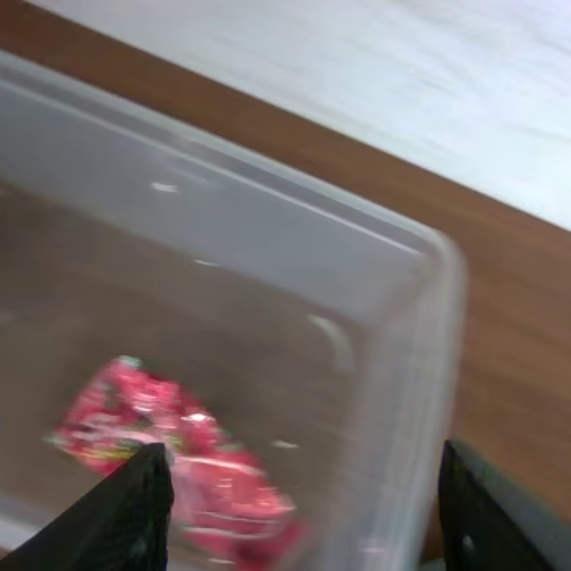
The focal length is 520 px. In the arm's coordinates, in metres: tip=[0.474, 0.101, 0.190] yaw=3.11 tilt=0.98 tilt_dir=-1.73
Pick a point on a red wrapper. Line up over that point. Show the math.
Red wrapper: pixel (134, 410)
Going straight down, the gripper lands at: (232, 535)
Error right in the image ≈ -0.058 m
Error up in the image ≈ 0.059 m
Image right, in the arm's axes = (cos(yaw), sin(yaw)) = (cos(3.11), sin(3.11)) = (-1.000, 0.032)
Image up, in the arm's axes = (-sin(yaw), cos(yaw)) = (-0.032, -1.000)
Move = error right × image right + error up × image up = -0.058 × (-1.000, 0.032) + 0.059 × (-0.032, -1.000) = (0.056, -0.061) m
Target = tip + move = (0.474, 0.101) + (0.056, -0.061) = (0.530, 0.040) m
Distance to move = √(0.056² + (-0.061)²) = 0.083 m
Lined up before the move (within 0.02 m)? 0.083 ≥ 0.02, so no
